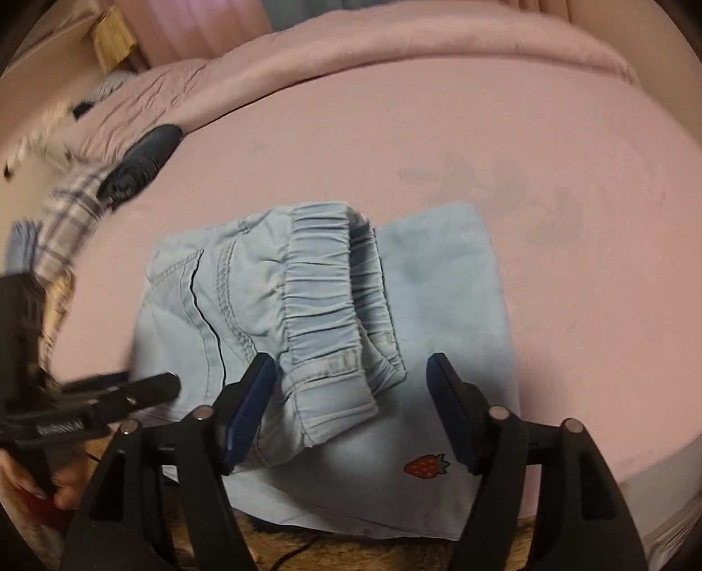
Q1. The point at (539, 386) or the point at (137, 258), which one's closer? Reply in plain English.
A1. The point at (539, 386) is nearer the lens.

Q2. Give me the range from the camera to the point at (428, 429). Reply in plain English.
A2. I'd say 115 millimetres.

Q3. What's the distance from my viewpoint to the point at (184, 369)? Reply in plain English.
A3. Depth: 141 millimetres.

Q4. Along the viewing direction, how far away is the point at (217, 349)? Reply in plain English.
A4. Close to 137 millimetres.

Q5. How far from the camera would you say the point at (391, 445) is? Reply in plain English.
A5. Maybe 116 millimetres.

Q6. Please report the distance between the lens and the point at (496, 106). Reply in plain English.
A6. Its depth is about 242 millimetres.

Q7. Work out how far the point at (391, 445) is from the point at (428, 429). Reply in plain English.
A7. Looks like 19 millimetres.

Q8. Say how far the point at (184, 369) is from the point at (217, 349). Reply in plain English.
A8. 32 millimetres or so.

